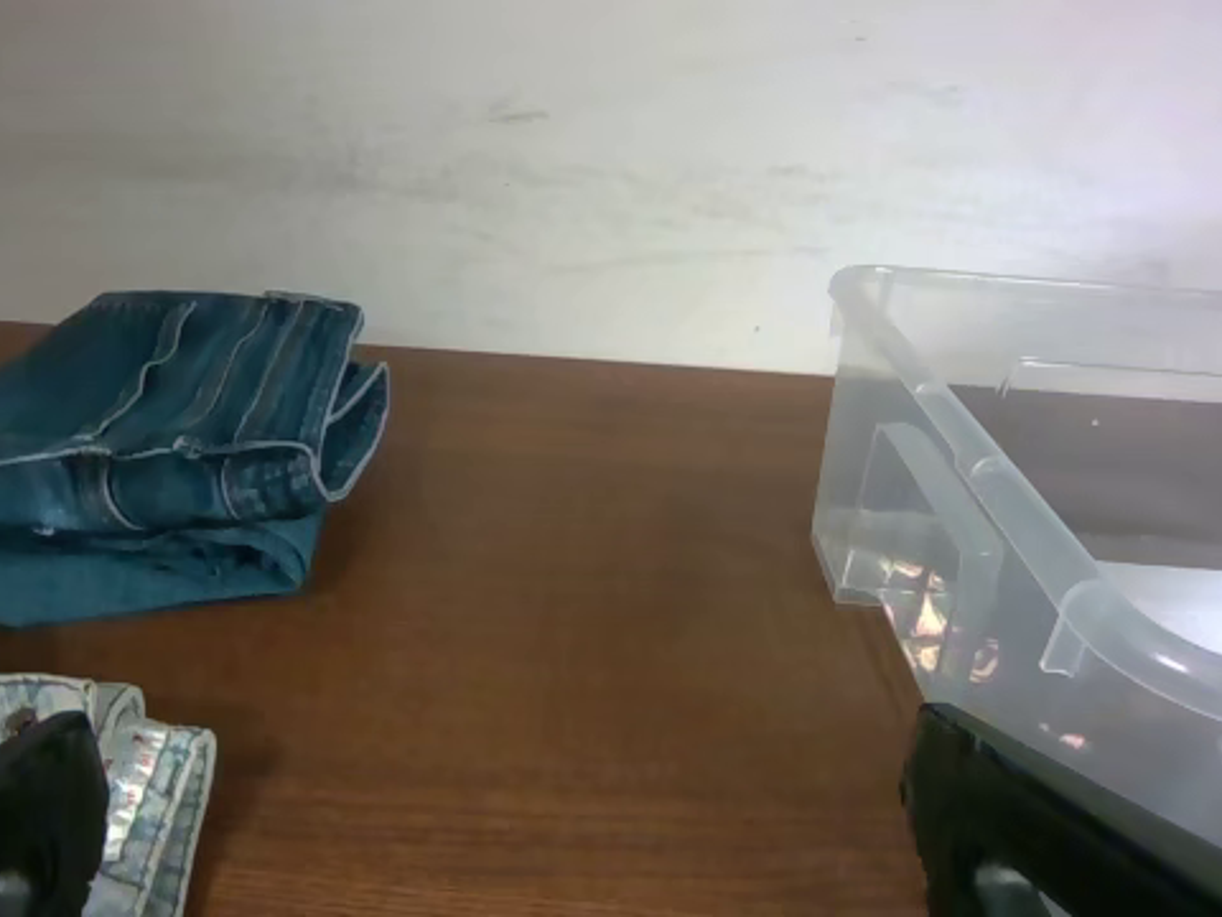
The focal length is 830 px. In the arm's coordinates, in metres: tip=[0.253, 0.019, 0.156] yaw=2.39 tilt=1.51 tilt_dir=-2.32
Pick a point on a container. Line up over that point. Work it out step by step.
Container: pixel (1106, 622)
Going straight down, the gripper lands: below the image
Gap right in the image ≈ 0.132 m
Gap up in the image ≈ 0.071 m
Image right, in the arm's axes = (cos(yaw), sin(yaw)) = (cos(2.39), sin(2.39)) = (-0.731, 0.683)
Image up, in the arm's axes = (-sin(yaw), cos(yaw)) = (-0.683, -0.731)
Move = gap right * image right + gap up * image up = 0.132 * (-0.731, 0.683) + 0.071 * (-0.683, -0.731) = (-0.145, 0.038) m
New position = tip + move = (0.253, 0.019) + (-0.145, 0.038) = (0.108, 0.057) m
Distance to move = sqrt((-0.145)^2 + 0.038^2) = 0.150 m
Already lined up (within 0.02 m)? 0.150 >= 0.02, so no
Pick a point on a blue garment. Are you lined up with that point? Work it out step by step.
Blue garment: pixel (115, 487)
Going straight down, the gripper lands: below the image
Gap right in the image ≈ -0.161 m
Gap up in the image ≈ 0.228 m
Image right, in the arm's axes = (cos(yaw), sin(yaw)) = (cos(2.39), sin(2.39)) = (-0.731, 0.683)
Image up, in the arm's axes = (-sin(yaw), cos(yaw)) = (-0.683, -0.731)
Move = gap right * image right + gap up * image up = -0.161 * (-0.731, 0.683) + 0.228 * (-0.683, -0.731) = (-0.038, -0.277) m
New position = tip + move = (0.253, 0.019) + (-0.038, -0.277) = (0.215, -0.258) m
Distance to move = sqrt((-0.038)^2 + (-0.277)^2) = 0.280 m
Lined up (within 0.02 m)? 0.280 >= 0.02, so no
